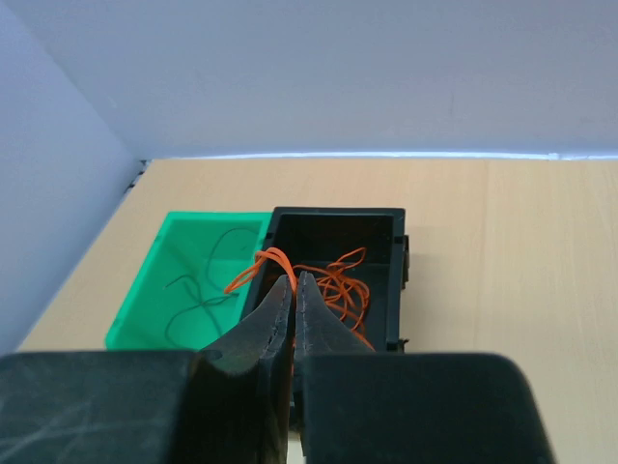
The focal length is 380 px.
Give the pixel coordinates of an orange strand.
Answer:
[261, 263]

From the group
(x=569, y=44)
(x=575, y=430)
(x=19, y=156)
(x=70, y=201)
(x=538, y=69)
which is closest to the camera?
(x=575, y=430)

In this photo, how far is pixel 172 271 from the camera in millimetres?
377

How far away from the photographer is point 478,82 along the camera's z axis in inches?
14.73

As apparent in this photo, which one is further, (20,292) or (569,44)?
(20,292)

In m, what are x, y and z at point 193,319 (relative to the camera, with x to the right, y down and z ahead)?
(-0.121, 0.087, 0.391)

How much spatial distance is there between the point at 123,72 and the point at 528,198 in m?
0.50

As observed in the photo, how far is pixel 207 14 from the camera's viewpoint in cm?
38.9

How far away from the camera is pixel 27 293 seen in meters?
0.49

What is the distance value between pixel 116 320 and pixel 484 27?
408 millimetres

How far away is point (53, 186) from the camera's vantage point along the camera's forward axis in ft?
1.70

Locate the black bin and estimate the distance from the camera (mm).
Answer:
(333,215), 334 mm

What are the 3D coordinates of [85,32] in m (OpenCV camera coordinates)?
(-0.267, -0.239, 0.446)

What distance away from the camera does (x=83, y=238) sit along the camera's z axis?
562mm

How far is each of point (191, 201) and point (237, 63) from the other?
0.20m

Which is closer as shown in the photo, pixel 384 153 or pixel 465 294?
pixel 465 294

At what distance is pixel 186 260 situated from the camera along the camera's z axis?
1.302 ft

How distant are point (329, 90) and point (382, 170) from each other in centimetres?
11.3

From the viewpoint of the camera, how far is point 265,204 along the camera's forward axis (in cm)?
48.2
